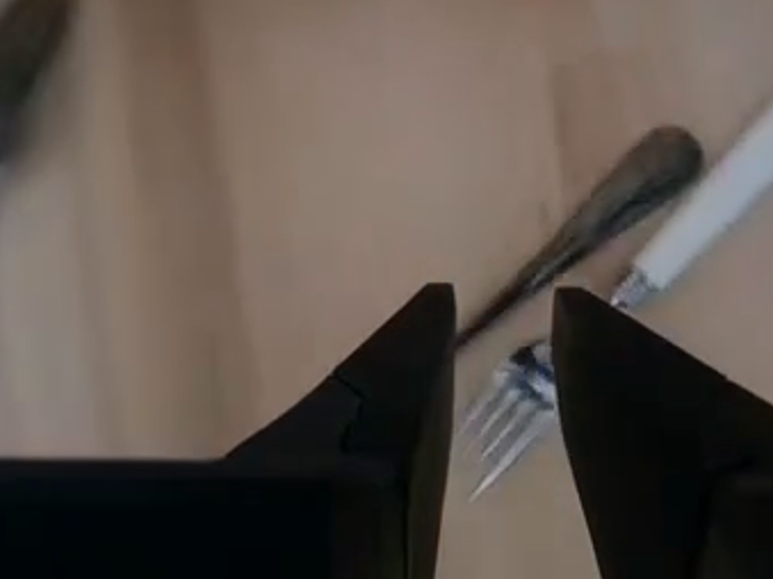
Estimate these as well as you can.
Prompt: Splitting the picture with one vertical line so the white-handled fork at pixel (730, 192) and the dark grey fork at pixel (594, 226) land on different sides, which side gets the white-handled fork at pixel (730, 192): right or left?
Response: right

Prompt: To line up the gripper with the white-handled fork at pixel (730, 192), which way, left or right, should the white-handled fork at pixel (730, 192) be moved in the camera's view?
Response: left

